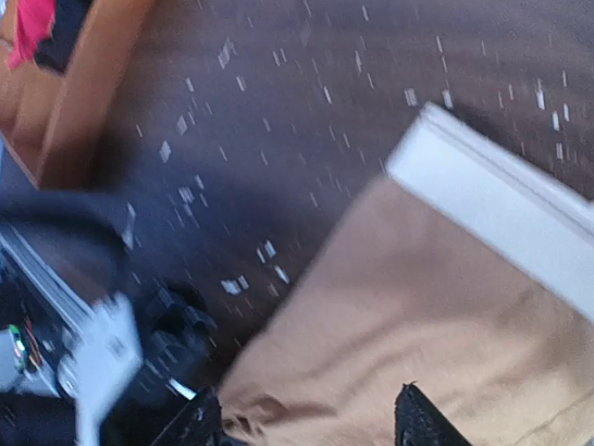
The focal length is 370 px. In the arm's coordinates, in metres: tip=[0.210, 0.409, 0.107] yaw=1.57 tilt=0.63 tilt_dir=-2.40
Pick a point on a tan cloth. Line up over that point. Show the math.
Tan cloth: at (407, 299)
Going straight down, the gripper lands at: (388, 322)
Offset right in the image ≈ 0.009 m
Offset up in the image ≈ 0.011 m
Image right, in the arm's axes = (cos(yaw), sin(yaw)) = (cos(1.57), sin(1.57)) = (0.001, 1.000)
Image up, in the arm's axes = (-sin(yaw), cos(yaw)) = (-1.000, 0.001)
Move = offset right · image right + offset up · image up = 0.009 · (0.001, 1.000) + 0.011 · (-1.000, 0.001) = (-0.011, 0.009) m
Target = tip + move = (0.210, 0.409) + (-0.011, 0.009) = (0.199, 0.418) m
Distance to move = √((-0.011)² + 0.009²) = 0.014 m
Lined up before moving (within 0.02 m)? 0.014 < 0.02, so yes
